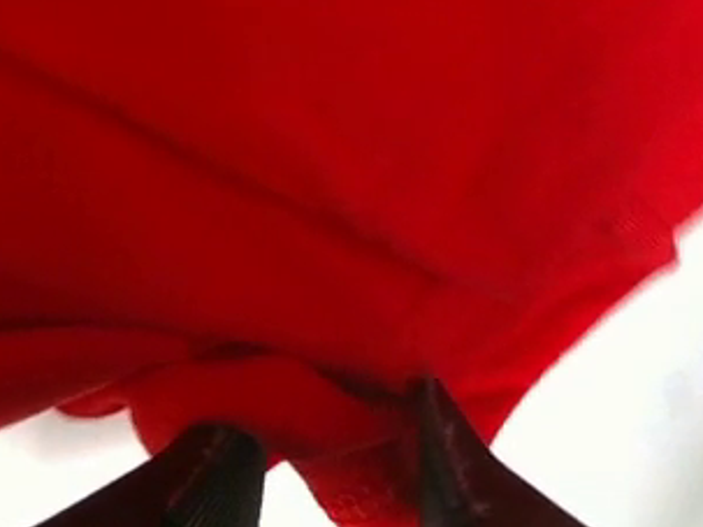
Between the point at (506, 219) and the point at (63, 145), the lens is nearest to the point at (63, 145).
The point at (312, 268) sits 0.129 m from the camera.
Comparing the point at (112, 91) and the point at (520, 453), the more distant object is the point at (520, 453).
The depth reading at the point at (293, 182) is 0.122 m.
